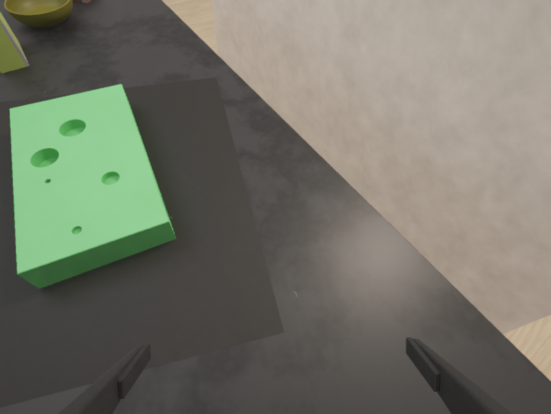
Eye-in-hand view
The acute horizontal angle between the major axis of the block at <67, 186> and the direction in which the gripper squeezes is 66°.
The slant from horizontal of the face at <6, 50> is 90°.
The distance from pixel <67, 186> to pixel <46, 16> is 31 cm.
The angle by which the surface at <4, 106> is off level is 0°.
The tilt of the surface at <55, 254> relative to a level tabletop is 0°.
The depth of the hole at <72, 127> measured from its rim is 1 cm.
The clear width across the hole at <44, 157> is 2 cm.
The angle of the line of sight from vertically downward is 35°.
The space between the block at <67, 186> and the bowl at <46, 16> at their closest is 19 cm.
